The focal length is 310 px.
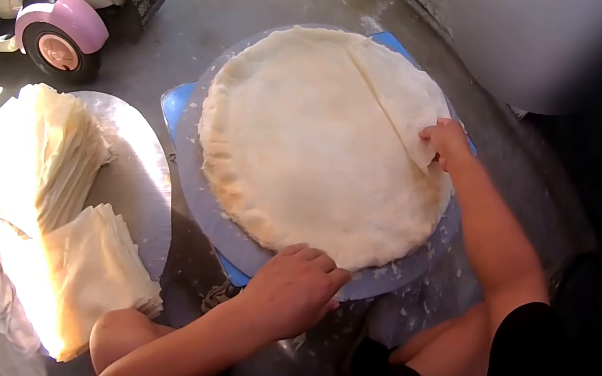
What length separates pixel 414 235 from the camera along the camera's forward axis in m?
0.494

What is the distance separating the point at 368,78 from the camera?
60.4 cm

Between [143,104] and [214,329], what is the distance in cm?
90.0

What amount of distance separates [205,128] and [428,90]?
479 millimetres

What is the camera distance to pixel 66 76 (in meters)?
0.824

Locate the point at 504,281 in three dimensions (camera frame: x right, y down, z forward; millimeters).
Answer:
(243, 122, 299)

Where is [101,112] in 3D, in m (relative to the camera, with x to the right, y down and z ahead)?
(-0.463, -0.158, 0.579)

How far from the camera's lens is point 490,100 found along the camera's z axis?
1.261 meters

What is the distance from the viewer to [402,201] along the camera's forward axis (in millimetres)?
525

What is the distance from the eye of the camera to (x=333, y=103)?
569mm

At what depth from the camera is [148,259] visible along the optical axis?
491 millimetres

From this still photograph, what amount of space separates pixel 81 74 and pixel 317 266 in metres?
1.056

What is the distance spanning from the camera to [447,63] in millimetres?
1283

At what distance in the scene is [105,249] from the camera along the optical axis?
385 mm

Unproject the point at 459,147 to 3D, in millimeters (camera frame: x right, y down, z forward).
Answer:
(262, -62, 452)

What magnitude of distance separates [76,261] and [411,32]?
1.579 meters

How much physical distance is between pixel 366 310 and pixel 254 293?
578 millimetres
